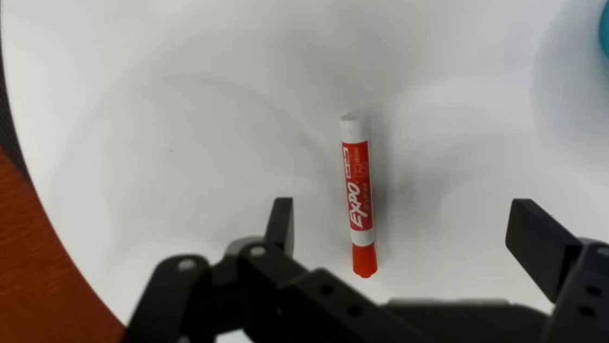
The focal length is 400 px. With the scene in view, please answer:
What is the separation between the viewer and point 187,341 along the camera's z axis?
0.09 m

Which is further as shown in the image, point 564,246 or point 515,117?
point 515,117

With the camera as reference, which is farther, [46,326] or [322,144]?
[46,326]

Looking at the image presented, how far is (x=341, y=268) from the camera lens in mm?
318

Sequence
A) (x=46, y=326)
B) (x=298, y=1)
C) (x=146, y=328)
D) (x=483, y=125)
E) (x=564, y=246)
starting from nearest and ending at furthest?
(x=146, y=328), (x=564, y=246), (x=298, y=1), (x=483, y=125), (x=46, y=326)

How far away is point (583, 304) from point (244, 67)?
22.6cm

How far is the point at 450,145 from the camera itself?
0.28 meters

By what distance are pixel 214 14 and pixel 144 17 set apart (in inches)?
1.71

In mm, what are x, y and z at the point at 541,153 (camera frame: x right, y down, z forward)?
(168, -13, 274)

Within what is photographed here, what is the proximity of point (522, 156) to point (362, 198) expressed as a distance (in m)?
0.12

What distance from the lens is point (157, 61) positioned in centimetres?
26.2

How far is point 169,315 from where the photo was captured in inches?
3.61

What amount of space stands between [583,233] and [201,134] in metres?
0.29

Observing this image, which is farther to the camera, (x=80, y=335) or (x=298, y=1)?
(x=80, y=335)

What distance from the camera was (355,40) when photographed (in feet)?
0.83

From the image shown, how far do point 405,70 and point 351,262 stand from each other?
0.15m

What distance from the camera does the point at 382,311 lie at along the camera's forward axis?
85mm

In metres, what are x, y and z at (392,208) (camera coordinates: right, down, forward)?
(0.066, 0.028, 0.296)

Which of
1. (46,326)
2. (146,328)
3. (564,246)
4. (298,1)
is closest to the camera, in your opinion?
(146,328)

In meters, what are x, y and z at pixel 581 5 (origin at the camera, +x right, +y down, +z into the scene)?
(0.173, -0.104, 0.239)

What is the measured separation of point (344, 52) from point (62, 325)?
143.4 cm

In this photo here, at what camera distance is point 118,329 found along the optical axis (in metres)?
1.30

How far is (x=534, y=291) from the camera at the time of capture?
1.037 feet
